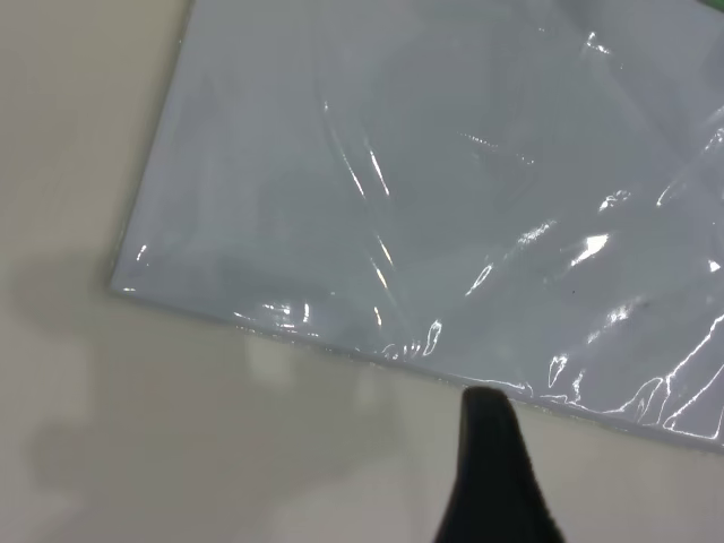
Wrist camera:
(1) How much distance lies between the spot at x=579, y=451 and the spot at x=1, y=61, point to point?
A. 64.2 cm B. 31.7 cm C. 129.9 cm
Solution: B
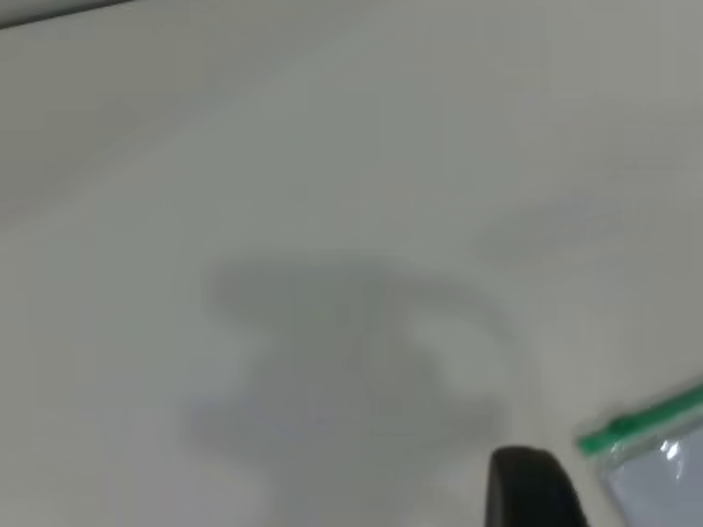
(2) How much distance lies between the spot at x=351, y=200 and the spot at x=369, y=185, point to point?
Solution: 1.3 cm
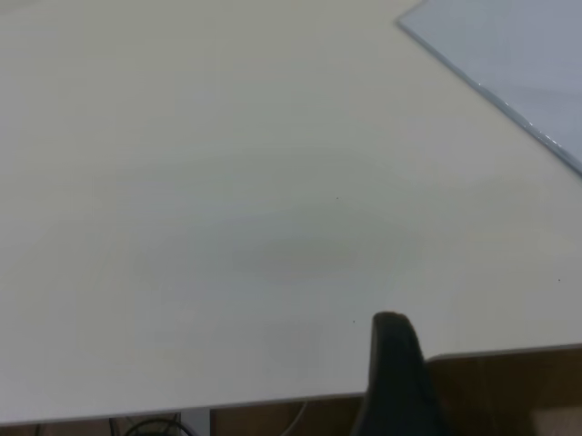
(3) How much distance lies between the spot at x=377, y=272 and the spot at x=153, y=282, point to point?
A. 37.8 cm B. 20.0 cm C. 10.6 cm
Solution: B
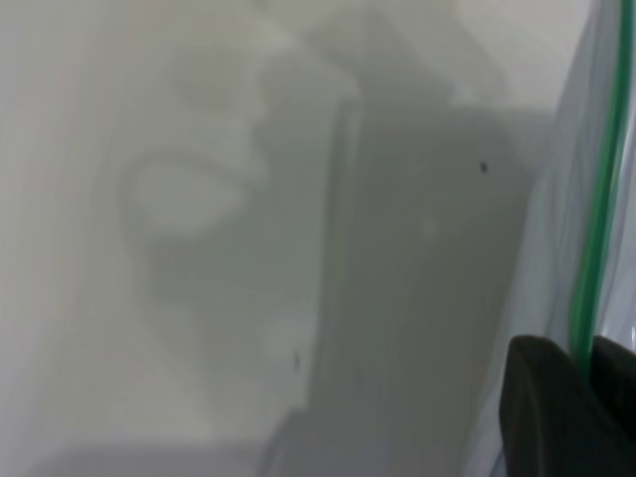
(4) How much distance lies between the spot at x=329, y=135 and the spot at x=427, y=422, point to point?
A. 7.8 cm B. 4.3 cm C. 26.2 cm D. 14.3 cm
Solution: D
